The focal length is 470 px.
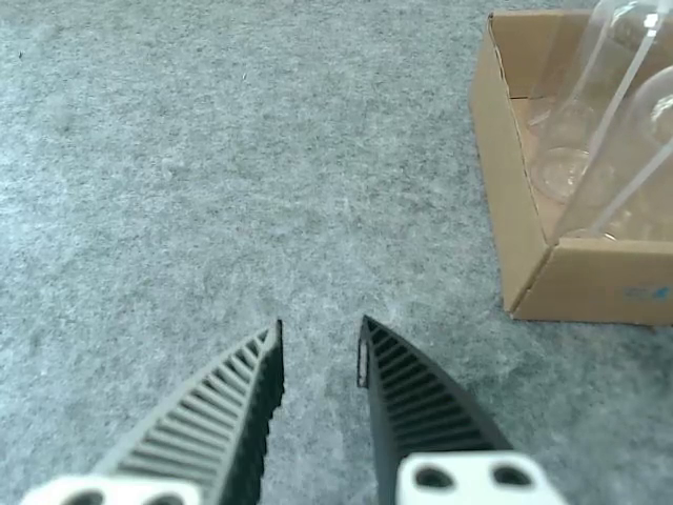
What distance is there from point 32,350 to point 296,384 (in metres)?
0.111

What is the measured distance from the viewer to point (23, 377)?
190 mm

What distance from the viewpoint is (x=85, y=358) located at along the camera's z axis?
193mm

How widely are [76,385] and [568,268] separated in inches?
7.52

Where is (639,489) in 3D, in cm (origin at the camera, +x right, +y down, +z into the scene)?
(10.3, 7.9, 15.9)

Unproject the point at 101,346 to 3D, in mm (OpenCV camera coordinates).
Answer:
(-96, 37, 195)

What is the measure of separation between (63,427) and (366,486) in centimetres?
11.5

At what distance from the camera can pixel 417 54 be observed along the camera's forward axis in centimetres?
28.4

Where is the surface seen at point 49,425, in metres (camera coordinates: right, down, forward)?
(-0.108, 0.064, 0.180)

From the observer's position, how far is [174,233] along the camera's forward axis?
0.223 meters

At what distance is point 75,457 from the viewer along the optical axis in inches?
6.74

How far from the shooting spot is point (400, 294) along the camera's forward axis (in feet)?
0.660

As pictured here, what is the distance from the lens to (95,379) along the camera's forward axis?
188 mm

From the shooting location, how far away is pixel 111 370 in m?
0.190

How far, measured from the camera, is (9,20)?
0.320m
